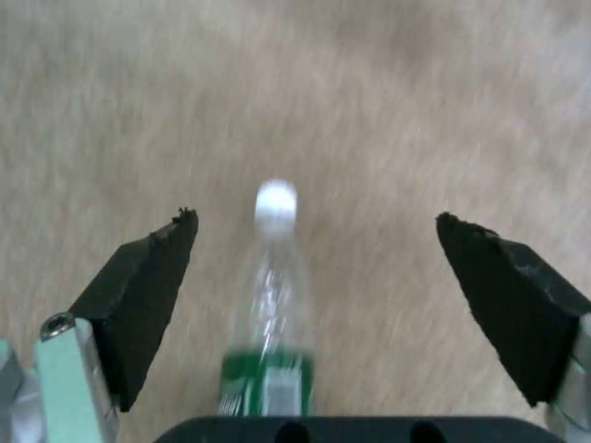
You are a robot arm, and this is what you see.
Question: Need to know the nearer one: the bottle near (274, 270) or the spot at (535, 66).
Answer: the bottle near (274, 270)

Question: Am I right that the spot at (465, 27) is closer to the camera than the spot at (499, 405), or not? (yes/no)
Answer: no

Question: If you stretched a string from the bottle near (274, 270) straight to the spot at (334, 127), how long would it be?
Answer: The distance is about 0.126 m.

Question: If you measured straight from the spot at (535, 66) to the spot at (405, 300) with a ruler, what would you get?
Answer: Best guess: 0.354 m.

